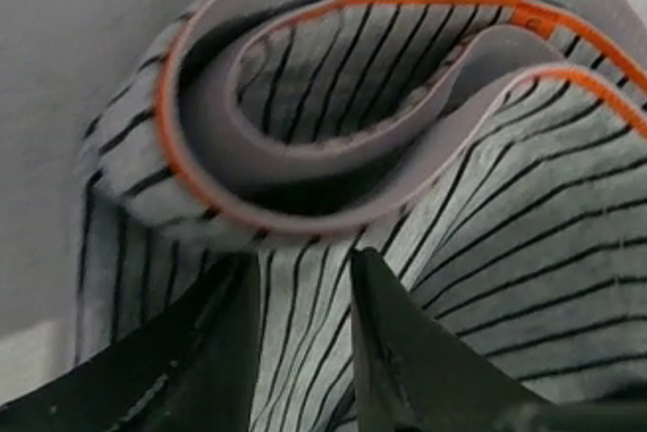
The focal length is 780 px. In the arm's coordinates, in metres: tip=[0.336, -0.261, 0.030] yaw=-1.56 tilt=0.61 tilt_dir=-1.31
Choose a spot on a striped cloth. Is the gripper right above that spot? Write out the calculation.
Striped cloth: pixel (448, 101)
Spot straight below the gripper: (307, 259)
Error right in the picture ~ 0.025 m
Error up in the picture ~ 0.031 m
Picture right, in the arm's axes = (cos(yaw), sin(yaw)) = (cos(-1.56), sin(-1.56)) = (0.011, -1.000)
Picture up, in the arm's axes = (-sin(yaw), cos(yaw)) = (1.000, 0.011)
Move = error right * picture right + error up * picture up = 0.025 * (0.011, -1.000) + 0.031 * (1.000, 0.011) = (0.031, -0.025) m
Goal = tip + move = (0.336, -0.261) + (0.031, -0.025) = (0.367, -0.286) m
Distance to move = sqrt(0.031**2 + (-0.025)**2) = 0.040 m
Lined up (within 0.02 m)? 0.040 >= 0.02, so no
